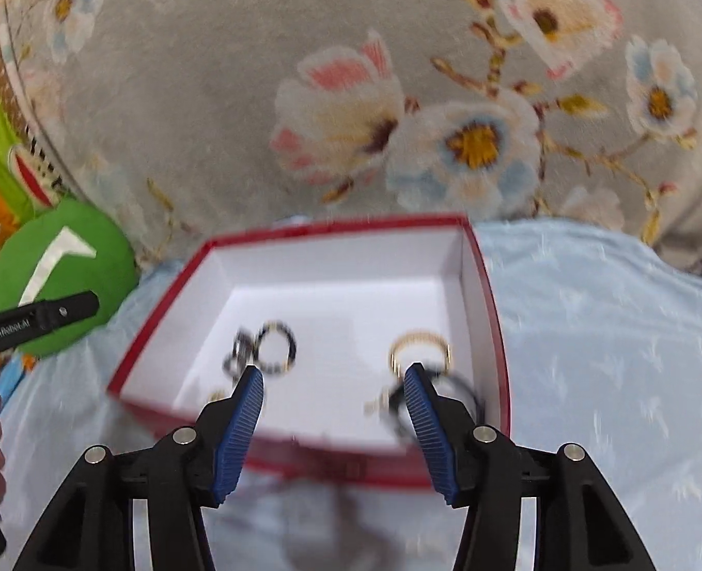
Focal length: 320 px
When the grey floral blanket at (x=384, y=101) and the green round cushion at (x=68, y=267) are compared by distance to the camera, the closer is the grey floral blanket.
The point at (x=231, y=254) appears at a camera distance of 15.8 inches.
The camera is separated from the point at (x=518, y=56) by 10.0 inches.
